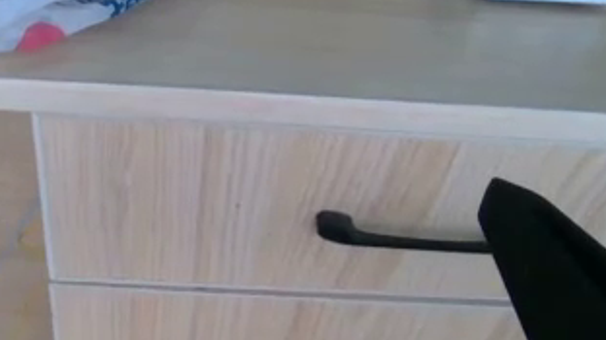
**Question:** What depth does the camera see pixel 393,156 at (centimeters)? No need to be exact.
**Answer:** 38 centimeters

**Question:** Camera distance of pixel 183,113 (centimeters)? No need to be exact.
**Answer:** 33 centimeters

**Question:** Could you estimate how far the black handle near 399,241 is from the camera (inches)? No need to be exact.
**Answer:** 16 inches

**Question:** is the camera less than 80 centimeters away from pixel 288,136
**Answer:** yes

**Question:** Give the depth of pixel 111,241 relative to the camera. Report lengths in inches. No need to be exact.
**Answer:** 15 inches

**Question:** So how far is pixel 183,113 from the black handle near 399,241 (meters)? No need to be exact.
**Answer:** 0.15 meters

